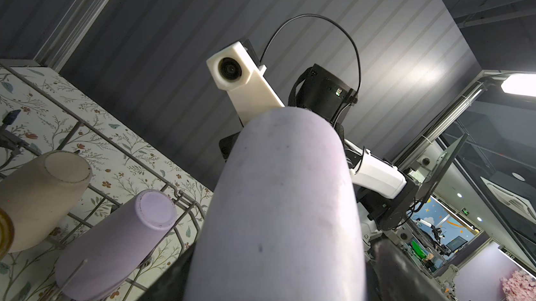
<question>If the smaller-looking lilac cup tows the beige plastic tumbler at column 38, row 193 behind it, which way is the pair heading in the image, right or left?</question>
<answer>right</answer>
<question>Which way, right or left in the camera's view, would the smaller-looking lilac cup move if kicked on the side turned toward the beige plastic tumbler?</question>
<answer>right</answer>
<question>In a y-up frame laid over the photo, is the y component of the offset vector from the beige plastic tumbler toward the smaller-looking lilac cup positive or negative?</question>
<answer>negative</answer>
